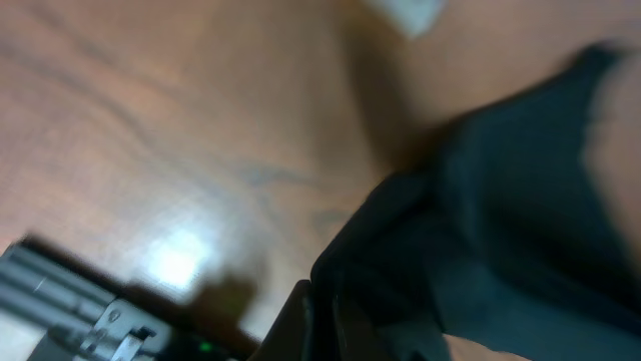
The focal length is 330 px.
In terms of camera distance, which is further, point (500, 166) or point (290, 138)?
point (500, 166)

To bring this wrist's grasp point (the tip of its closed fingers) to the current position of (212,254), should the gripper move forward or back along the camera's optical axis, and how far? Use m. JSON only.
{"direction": "forward", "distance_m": 0.262}

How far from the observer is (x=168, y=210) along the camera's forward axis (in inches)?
13.74

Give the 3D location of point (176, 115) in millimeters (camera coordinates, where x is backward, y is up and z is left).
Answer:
(-352, 71, 159)

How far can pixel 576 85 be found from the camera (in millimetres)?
457

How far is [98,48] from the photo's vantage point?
0.34 metres

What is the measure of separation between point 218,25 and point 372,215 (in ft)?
0.92

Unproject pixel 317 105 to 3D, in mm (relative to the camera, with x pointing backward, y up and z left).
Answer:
(-385, 89, 6)

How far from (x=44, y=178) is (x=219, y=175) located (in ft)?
0.56

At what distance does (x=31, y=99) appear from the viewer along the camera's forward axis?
0.32m

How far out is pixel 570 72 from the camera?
456mm

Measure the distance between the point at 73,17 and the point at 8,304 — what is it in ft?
0.94

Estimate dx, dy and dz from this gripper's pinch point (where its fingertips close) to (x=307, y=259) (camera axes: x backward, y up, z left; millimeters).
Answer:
(-285, -57, 17)

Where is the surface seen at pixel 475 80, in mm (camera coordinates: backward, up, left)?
(-430, 133, -202)

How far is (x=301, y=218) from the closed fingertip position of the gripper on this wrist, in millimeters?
285

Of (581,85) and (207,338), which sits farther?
(581,85)

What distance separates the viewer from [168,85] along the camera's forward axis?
35.1cm

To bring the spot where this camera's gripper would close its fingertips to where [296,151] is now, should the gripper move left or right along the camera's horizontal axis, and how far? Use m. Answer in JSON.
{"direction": "left", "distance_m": 0.029}

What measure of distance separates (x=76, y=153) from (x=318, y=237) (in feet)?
0.89

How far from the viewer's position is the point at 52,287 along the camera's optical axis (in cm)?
30.6

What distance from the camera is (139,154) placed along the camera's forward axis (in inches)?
13.54

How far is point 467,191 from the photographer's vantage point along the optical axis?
0.42 metres

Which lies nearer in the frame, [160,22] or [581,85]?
[160,22]

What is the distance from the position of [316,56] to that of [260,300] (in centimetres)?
29.0

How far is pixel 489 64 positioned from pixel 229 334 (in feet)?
1.54
